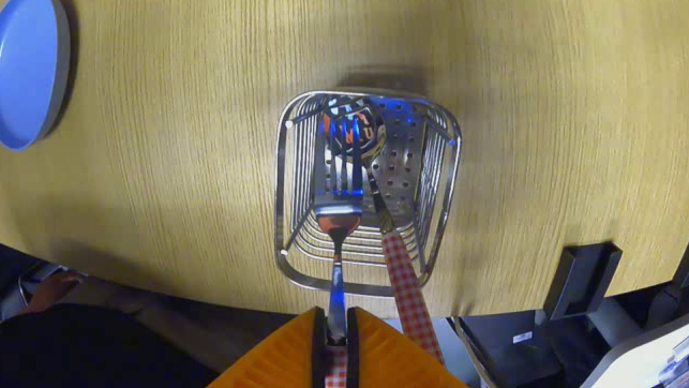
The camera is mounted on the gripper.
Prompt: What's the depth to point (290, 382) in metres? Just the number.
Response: 0.090

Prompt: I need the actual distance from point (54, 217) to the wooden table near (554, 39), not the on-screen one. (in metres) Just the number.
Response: 0.535

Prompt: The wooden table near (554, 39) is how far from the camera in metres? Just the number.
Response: 0.188

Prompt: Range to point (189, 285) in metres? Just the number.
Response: 0.307

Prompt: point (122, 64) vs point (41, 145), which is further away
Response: point (41, 145)

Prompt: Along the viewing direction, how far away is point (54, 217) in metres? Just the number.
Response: 0.316

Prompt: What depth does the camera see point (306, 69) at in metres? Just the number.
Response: 0.222

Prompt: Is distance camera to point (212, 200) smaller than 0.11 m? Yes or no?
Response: no

